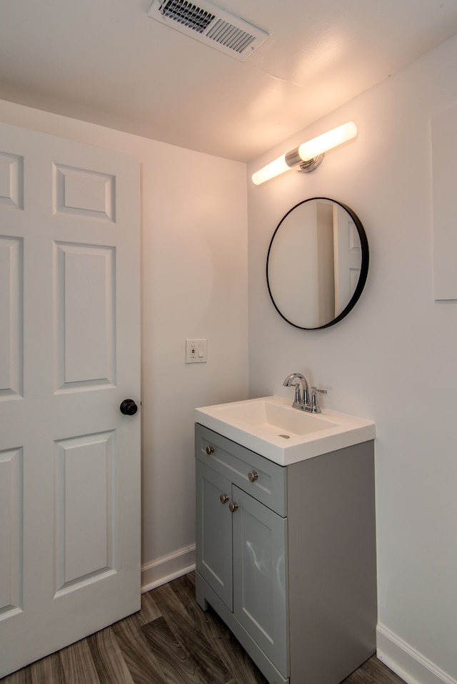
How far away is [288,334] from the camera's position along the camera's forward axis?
1804 millimetres

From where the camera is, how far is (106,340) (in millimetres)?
1497

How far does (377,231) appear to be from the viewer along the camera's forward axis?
4.52ft

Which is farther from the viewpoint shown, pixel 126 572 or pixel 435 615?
pixel 126 572

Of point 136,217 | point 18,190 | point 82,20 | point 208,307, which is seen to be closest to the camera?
point 82,20

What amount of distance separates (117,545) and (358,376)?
49.2 inches

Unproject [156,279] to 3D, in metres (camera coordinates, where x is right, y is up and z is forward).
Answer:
(-0.36, 0.31, 1.76)

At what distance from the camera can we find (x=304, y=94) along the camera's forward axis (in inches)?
55.8

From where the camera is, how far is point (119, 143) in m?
1.67

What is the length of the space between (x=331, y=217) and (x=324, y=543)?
1.26m

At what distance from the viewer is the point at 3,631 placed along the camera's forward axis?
4.23 ft

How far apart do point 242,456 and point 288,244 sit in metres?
1.04

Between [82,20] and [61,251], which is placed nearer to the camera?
[82,20]

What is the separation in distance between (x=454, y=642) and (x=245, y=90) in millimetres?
2078

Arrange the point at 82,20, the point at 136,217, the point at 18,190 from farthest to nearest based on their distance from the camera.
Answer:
1. the point at 136,217
2. the point at 18,190
3. the point at 82,20

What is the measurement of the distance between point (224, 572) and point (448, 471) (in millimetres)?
935

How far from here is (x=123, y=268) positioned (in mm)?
1527

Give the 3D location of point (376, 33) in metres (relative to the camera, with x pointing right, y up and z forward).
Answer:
(0.46, 0.96, 1.11)

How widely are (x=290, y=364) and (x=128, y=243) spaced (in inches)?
37.6

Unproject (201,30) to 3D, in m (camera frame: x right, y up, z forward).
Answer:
(-0.08, 0.97, 1.10)

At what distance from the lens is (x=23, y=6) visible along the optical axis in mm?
1013

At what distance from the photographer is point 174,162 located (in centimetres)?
182

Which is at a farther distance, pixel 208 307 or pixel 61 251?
pixel 208 307
